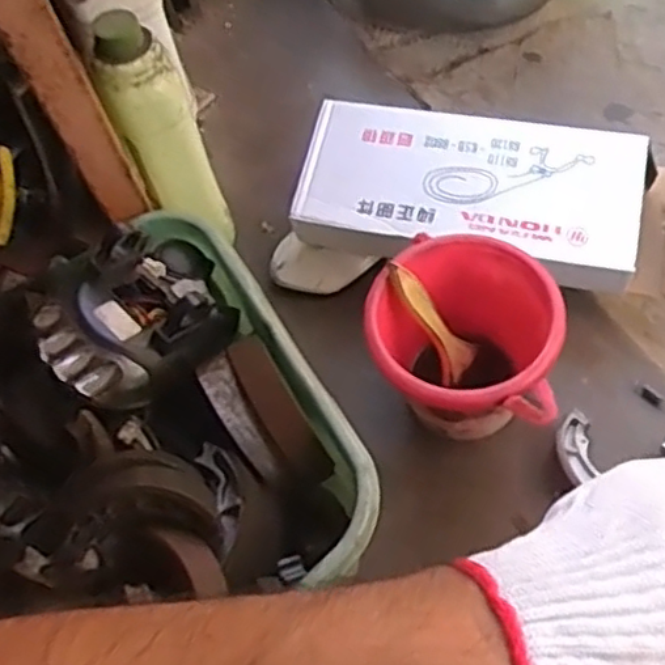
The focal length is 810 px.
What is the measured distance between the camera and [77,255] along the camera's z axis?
2.140ft

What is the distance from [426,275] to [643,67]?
52.8cm

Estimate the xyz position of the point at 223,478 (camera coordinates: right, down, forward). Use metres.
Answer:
(-0.074, 0.099, 0.576)

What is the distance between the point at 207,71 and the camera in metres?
1.014

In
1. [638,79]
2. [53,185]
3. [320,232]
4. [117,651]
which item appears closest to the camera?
[117,651]

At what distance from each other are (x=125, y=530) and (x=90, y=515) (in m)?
0.034

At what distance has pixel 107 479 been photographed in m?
0.537

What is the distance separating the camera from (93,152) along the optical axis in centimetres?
60.9

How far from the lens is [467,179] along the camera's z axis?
29.34 inches

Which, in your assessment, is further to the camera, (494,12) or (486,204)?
(494,12)

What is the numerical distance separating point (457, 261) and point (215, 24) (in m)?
0.597

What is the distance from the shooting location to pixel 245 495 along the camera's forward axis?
57.2 centimetres

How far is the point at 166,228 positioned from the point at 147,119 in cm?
9.7

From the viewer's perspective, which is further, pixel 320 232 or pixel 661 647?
pixel 320 232

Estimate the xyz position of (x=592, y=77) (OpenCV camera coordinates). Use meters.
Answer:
(0.319, -0.313, 0.957)

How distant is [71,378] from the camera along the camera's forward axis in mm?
594

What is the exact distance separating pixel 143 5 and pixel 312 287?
0.314 m

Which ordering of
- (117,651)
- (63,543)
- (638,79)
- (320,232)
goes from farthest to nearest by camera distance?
(638,79) → (320,232) → (63,543) → (117,651)

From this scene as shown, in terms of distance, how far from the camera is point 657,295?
0.730m

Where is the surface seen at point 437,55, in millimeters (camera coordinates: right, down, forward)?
(134, -354, 1008)

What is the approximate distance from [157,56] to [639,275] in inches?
18.33

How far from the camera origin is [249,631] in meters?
0.231

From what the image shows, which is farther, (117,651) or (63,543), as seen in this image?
(63,543)
